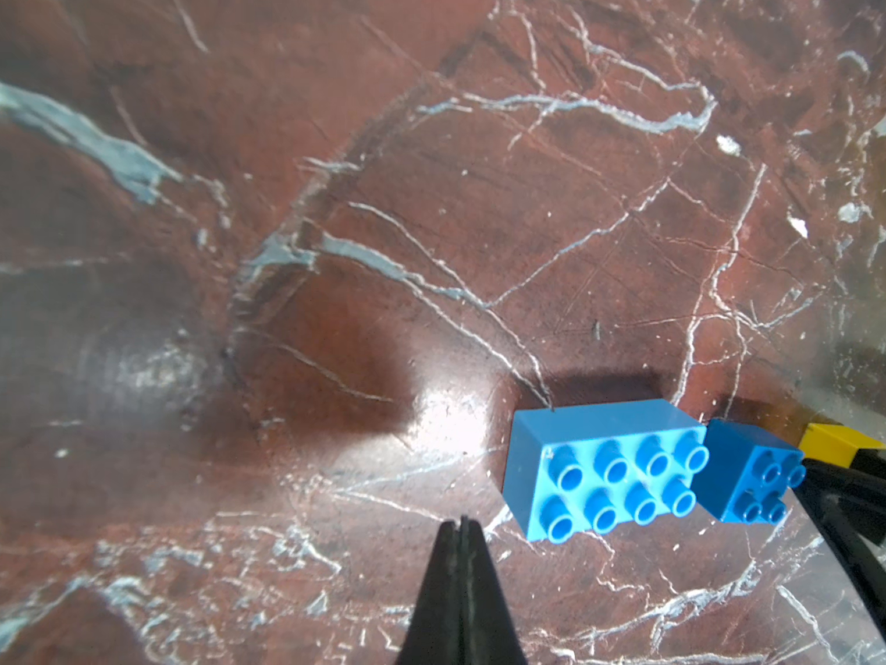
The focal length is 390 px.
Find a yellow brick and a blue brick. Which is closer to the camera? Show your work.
Yellow brick: pixel (832, 442), depth ≈ 18.1 cm
Blue brick: pixel (604, 464), depth ≈ 11.5 cm
Comparison: 11.5 < 18.1
Closer to the camera: blue brick
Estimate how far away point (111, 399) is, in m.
0.090
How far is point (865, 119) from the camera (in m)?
0.141
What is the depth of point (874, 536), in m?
0.160
